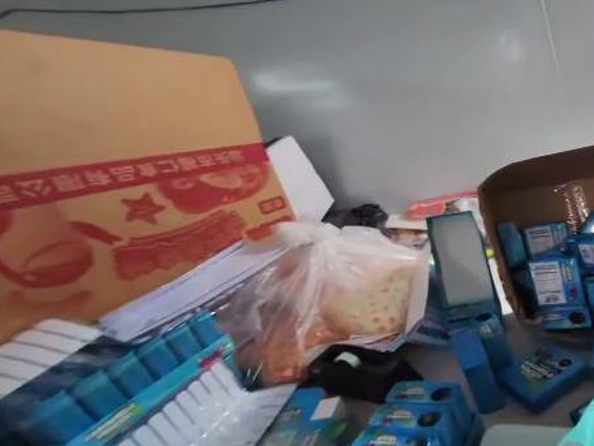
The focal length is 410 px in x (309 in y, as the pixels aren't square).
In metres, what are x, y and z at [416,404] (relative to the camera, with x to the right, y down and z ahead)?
(0.120, 0.262, 0.448)

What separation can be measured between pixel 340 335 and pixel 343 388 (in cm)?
14.4

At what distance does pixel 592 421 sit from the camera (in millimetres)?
295

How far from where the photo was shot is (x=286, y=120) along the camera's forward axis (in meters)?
1.487

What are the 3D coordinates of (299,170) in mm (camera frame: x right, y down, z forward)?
(10, -196, 1264)

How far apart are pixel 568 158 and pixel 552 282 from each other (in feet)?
0.842

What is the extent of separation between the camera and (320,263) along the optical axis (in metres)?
0.809

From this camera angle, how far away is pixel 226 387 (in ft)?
2.298

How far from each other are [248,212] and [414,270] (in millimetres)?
369

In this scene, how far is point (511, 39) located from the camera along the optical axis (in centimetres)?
99.5

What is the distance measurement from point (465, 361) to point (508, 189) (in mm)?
329

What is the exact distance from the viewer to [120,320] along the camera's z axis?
705 millimetres

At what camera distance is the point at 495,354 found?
0.532m

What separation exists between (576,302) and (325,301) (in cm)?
44.1

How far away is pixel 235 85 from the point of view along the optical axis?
0.939 metres

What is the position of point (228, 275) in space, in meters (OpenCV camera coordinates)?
(-0.093, 0.109, 0.767)

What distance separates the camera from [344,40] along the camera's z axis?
1.232 meters
